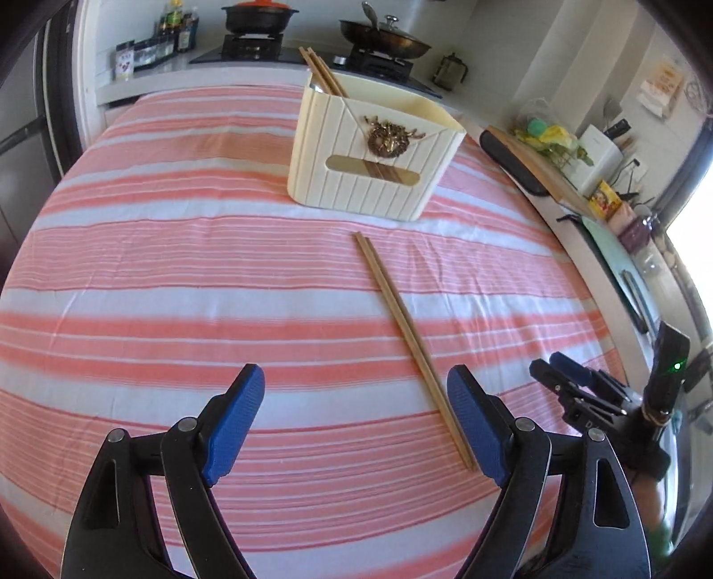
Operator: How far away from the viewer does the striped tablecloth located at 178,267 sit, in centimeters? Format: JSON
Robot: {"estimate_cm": 19.6}
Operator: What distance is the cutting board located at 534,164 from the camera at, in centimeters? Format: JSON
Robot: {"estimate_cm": 48.2}
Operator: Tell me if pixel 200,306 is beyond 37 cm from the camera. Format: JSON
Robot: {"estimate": false}
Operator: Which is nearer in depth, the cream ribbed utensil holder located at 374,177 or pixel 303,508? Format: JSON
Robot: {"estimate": "pixel 303,508"}
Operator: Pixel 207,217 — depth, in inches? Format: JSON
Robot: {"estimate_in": 9.2}
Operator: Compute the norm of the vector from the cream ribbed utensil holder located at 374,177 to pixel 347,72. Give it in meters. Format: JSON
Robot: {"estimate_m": 0.570}
